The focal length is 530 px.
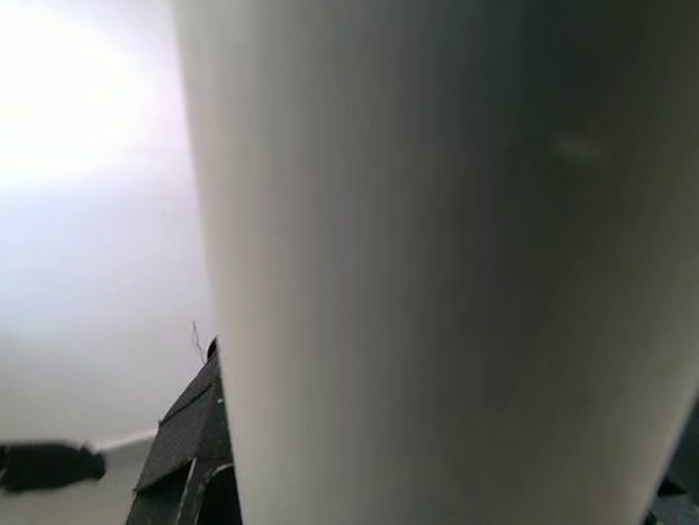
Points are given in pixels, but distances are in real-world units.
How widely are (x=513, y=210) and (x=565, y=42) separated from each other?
14 millimetres

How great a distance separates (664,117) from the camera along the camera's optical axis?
0.045 meters

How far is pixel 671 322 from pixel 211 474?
0.053 meters

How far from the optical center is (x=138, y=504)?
0.062m

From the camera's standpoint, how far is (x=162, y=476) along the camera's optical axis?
0.065 m

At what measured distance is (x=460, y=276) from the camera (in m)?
0.048

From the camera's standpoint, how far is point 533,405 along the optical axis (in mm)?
54

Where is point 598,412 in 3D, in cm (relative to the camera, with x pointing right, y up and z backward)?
(2.6, -1.6, -5.6)

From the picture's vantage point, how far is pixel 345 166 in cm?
4.7

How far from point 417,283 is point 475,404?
0.015 meters

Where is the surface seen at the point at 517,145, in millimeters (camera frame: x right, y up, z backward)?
(14, 10, -44)

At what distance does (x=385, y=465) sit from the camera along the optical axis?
2.27 inches

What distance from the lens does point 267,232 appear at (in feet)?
0.172

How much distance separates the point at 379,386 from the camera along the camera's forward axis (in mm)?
54

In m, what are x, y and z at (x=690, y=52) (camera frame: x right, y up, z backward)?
(0.028, 0.017, -0.044)

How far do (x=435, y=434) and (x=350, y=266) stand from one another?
2.1cm
